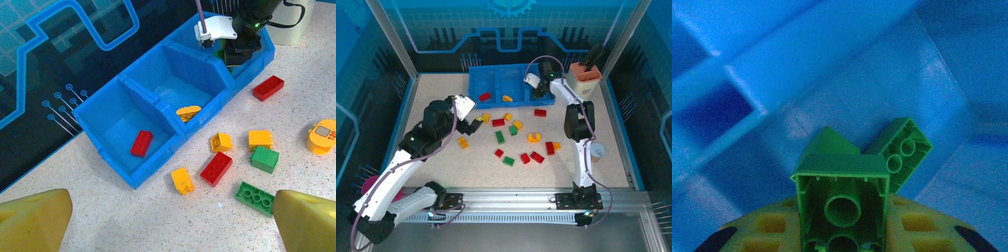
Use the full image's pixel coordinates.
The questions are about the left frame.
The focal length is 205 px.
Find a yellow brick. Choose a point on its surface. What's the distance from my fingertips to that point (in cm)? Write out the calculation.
Where the fingertips would meet: at (170, 200), depth ≈ 9.3 cm
Yellow brick: at (182, 179), depth ≈ 39.4 cm
Forward = object depth − fingertip depth = 39.4 − 9.3 = 30.1 cm
Right of the fingertips ≈ 2.6 cm
Down from the fingertips ≈ 7.0 cm
Distance = √(forward² + right² + down²) = √(30.1² + 2.6² + 7.0²) = 31.0 cm
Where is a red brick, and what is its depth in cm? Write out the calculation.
Pixel: (142, 143)
Opposite edges: (136, 156), (148, 131)
Span in pixels = √((148 − 136)² + (156 − 131)²) = 28 px
Physical span ≈ 6.7 cm
Depth = focal length × physical span ÷ span in pixels = 205 × 6.7 ÷ 28 = 49.1 cm
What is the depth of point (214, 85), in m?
0.486
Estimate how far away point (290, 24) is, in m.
0.506
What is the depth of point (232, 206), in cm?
36.7
